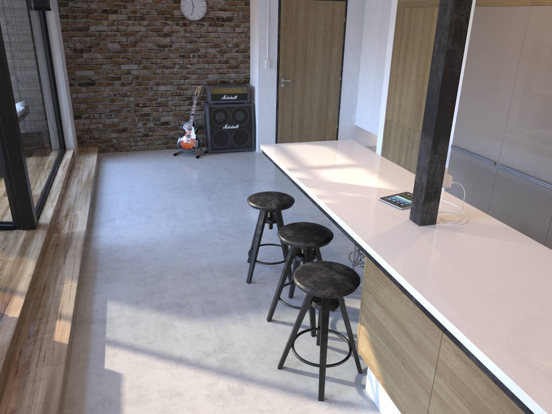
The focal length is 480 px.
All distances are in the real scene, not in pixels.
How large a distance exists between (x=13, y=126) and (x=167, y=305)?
1.83 metres

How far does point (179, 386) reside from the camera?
2.63 meters

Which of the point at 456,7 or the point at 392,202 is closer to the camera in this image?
the point at 456,7

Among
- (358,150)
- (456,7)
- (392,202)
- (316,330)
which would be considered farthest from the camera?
(358,150)

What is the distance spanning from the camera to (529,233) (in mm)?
3571

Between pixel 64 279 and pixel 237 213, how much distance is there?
192 cm

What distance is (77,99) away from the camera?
21.5ft

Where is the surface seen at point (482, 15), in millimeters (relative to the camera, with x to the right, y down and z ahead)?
(1650, -1593, 3826)

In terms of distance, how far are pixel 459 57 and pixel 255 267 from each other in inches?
89.9

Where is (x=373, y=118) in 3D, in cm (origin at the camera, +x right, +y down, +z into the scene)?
(139, -136, 679)

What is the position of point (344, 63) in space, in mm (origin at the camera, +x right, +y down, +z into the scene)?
(1002, -2201, 6967)

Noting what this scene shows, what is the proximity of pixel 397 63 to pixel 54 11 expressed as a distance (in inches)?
161

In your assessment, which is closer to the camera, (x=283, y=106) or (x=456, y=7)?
(x=456, y=7)

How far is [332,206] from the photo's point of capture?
2680 millimetres

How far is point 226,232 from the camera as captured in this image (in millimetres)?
4485

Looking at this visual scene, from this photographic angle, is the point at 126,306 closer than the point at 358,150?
Yes

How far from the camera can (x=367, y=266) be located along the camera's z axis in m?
2.28

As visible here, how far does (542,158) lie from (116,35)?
17.7 ft

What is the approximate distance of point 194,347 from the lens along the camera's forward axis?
9.62ft

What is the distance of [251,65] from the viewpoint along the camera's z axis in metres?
6.97

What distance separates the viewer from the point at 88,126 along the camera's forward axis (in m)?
6.71

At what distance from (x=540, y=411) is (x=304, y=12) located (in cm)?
616

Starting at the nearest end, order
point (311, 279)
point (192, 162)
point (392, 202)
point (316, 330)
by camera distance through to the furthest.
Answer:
point (311, 279) < point (392, 202) < point (316, 330) < point (192, 162)
